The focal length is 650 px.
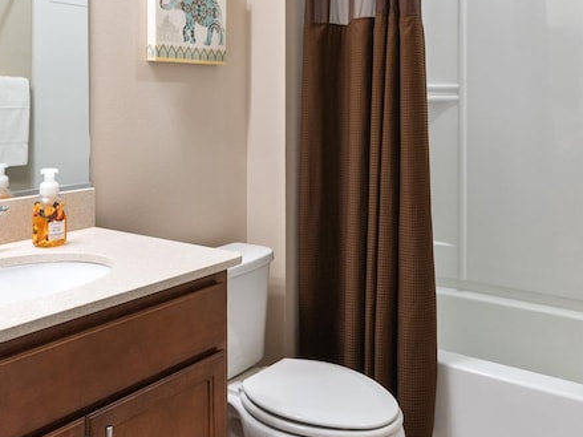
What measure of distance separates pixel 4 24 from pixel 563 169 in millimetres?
2024

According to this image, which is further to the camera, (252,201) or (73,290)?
(252,201)

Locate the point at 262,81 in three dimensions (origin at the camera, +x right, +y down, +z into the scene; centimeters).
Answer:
(-10, -47, 222)

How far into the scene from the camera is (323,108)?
2203 millimetres

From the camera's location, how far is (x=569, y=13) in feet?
8.06

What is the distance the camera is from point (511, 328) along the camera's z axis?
8.53 ft

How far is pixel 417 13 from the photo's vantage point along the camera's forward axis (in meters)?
1.96

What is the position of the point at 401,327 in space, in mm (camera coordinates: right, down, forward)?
(343, 338, 2018)

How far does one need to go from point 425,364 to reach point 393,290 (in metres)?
0.25

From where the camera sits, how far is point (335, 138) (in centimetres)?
224

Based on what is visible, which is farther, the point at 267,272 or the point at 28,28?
the point at 267,272

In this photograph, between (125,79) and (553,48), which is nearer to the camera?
(125,79)

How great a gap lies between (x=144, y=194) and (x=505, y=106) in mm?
1534

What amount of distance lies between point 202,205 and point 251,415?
28.1 inches

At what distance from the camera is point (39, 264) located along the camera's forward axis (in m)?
1.50

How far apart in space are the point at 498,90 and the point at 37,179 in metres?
1.83

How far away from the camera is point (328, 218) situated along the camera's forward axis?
2.26m

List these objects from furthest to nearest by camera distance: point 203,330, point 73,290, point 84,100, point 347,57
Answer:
point 347,57 → point 84,100 → point 203,330 → point 73,290

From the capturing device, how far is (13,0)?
1.60 m

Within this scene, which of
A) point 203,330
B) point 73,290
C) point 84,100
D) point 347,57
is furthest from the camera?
point 347,57

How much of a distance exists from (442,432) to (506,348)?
0.69 meters

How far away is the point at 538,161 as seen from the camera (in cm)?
257

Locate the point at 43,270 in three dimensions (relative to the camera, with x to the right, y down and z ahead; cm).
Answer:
(-56, 12, 149)
